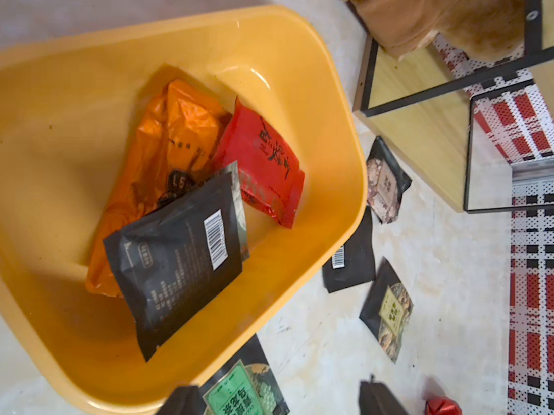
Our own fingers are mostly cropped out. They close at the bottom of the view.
In the approach direction, what's the distance between the fingertips and the shallow yellow plastic tub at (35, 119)?
4.9 inches

Determine the vertical component, in the gripper camera image, of the shallow yellow plastic tub's offset from the gripper's pointing line.
1.8 inches up

Where's the shallow yellow plastic tub relative to the claw, left or right?
left

